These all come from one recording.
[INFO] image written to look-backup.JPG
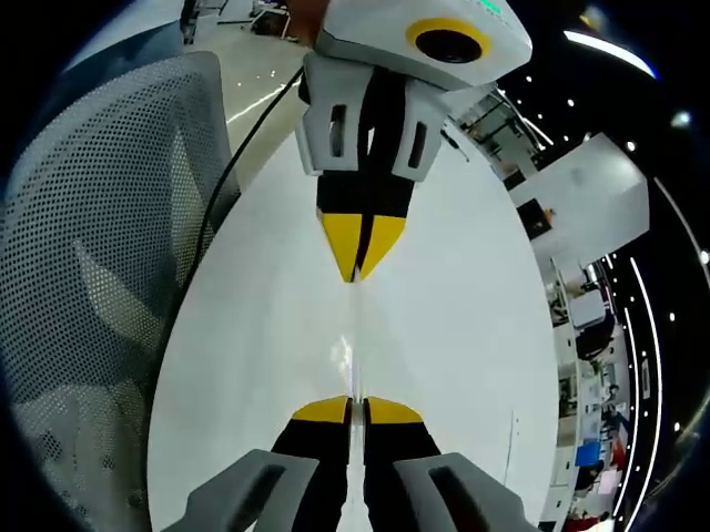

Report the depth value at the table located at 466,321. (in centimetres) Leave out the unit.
36.7
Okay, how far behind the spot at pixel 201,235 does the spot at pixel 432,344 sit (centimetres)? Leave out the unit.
10.0
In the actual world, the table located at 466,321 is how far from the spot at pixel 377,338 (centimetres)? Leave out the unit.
19.9
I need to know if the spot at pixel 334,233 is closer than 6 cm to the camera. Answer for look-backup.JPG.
No
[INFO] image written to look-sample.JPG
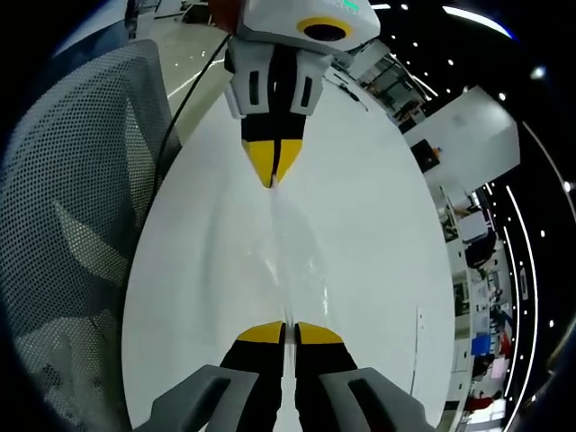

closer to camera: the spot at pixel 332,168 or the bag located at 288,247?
bag located at 288,247
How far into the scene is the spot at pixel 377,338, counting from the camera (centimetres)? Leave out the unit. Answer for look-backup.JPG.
25.5
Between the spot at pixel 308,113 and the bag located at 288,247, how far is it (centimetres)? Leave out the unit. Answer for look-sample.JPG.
16.6
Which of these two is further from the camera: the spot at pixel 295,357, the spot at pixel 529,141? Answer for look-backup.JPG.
spot at pixel 529,141
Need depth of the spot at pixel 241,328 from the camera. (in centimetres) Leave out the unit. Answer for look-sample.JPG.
18.1
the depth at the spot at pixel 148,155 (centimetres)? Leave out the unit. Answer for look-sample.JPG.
16.8
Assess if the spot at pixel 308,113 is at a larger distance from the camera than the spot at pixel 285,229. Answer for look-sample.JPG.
No
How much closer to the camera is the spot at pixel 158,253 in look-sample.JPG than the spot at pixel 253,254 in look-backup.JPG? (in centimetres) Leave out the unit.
4.9
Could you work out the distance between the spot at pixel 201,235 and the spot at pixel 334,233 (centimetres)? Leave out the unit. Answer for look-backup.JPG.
16.6
